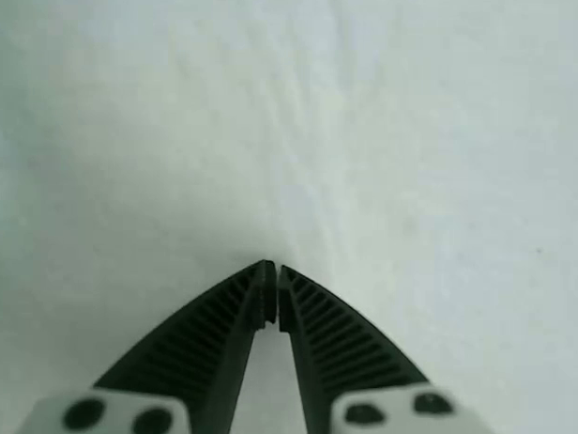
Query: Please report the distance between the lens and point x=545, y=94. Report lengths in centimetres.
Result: 11.1 cm
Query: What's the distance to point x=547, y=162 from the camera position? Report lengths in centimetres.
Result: 11.4 cm
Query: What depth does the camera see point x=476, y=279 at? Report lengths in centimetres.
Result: 11.9 cm
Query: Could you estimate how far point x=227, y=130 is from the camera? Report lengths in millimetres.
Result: 112 mm
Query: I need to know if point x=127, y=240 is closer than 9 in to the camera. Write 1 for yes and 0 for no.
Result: 1
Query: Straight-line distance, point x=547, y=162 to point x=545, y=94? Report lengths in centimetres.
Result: 1.8 cm
